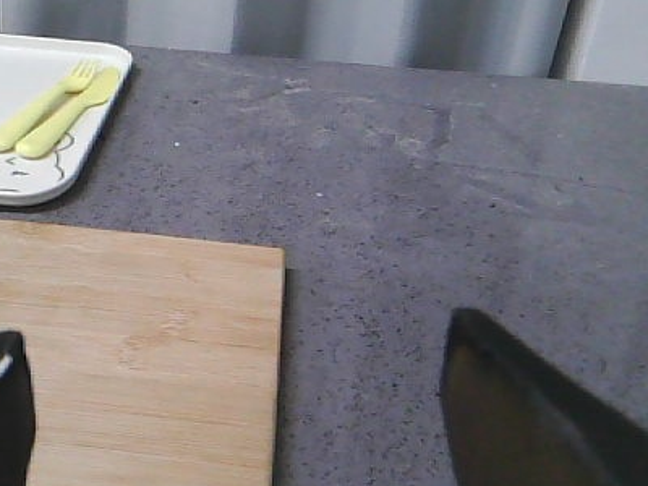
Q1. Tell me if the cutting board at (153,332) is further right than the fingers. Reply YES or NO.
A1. NO

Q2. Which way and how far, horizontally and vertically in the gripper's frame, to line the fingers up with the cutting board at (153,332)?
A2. left 0.041 m, down 0.141 m

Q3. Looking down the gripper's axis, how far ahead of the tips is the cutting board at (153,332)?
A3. 0.232 m

